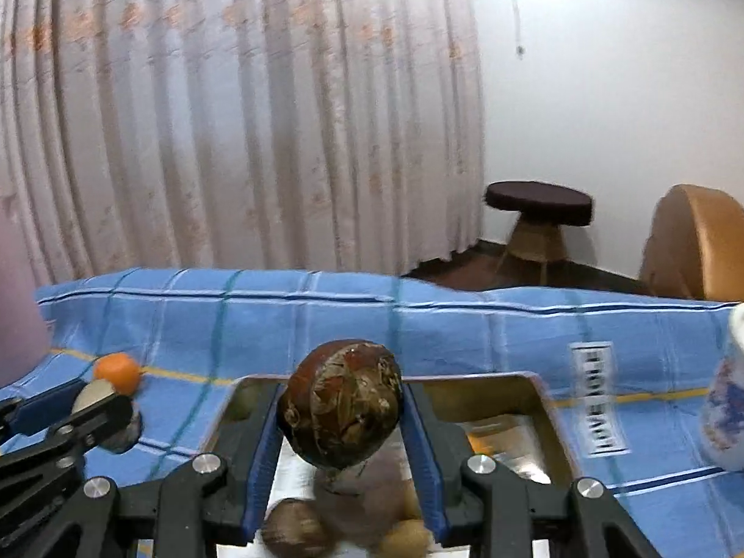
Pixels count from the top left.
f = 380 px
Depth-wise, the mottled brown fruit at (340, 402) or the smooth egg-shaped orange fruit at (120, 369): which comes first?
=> the mottled brown fruit
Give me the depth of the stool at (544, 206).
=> 158.6 cm
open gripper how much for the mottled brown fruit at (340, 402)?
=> 4.2 cm
